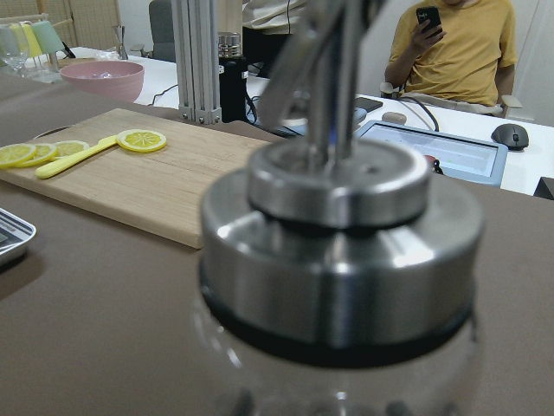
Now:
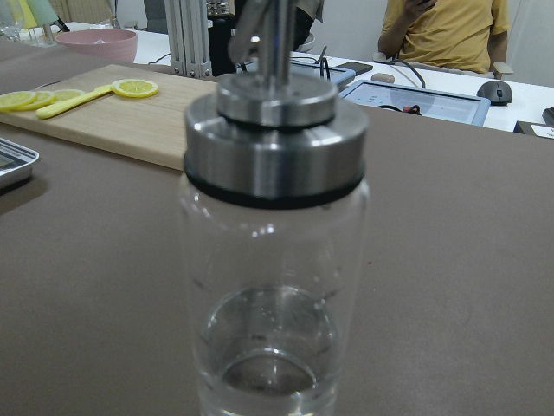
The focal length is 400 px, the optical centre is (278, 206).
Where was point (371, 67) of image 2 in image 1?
[381, 103]
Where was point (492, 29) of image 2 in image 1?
[500, 62]
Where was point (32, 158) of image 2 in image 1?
[28, 234]
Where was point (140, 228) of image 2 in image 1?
[146, 327]
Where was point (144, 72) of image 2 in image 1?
[151, 118]
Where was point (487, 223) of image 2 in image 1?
[533, 323]
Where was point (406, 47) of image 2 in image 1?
[413, 78]
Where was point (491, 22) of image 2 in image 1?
[499, 56]
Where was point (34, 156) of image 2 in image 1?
[30, 231]
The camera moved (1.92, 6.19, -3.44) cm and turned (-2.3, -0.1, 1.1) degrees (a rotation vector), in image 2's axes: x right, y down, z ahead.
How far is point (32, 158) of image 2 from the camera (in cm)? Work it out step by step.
Same point in image 1: (28, 234)
Lens distortion: small
Without the rotation = (28, 234) rotated by (2.3, 0.1, -1.1) degrees = (30, 223)
Shift in y = 223 - 158 = 65 px
Pixels from centre = 223 - 206 = 17 px
Depth = (focal length * move down - pixels from centre * move ahead) / shift = (400 * 6.19 - 17 * (-3.44)) / 65 = (2476 - (-58.48)) / 65 = 2534.48 / 65 = 39.0 cm
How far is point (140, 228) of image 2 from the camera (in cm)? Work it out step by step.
Same point in image 1: (146, 327)
Lens distortion: small
Without the rotation = (146, 327) rotated by (2.3, 0.1, -1.1) degrees = (150, 312)
Shift in y = 312 - 228 = 84 px
Pixels from centre = 312 - 206 = 106 px
Depth = (focal length * move down - pixels from centre * move ahead) / shift = (400 * 6.19 - 106 * (-3.44)) / 84 = (2476 - (-364.64)) / 84 = 2840.64 / 84 = 33.8 cm
